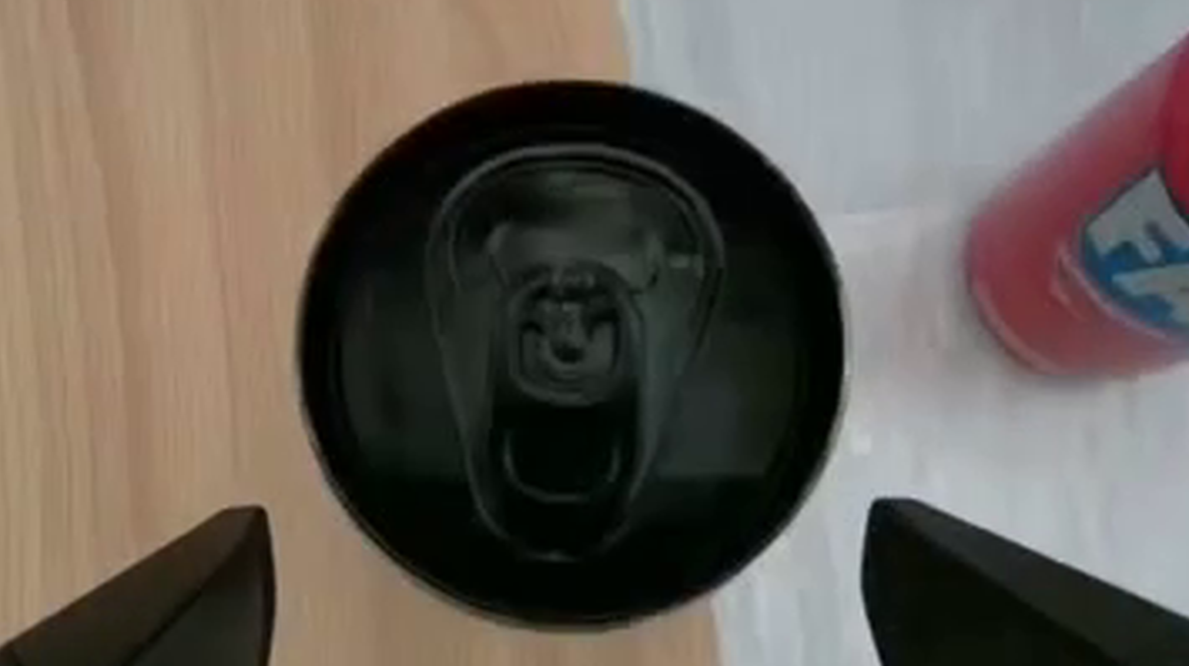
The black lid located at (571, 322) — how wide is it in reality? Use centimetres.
5.4 cm.

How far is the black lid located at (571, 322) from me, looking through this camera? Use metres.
0.109 m.

